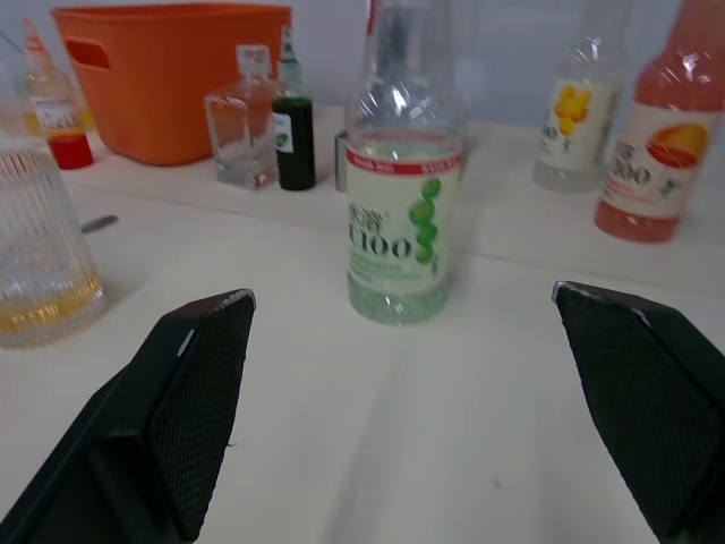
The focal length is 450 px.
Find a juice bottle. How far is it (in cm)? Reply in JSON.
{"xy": [403, 215], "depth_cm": 23.6}
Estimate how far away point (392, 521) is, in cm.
17.3
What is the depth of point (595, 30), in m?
0.39
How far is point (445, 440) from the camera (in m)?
0.20
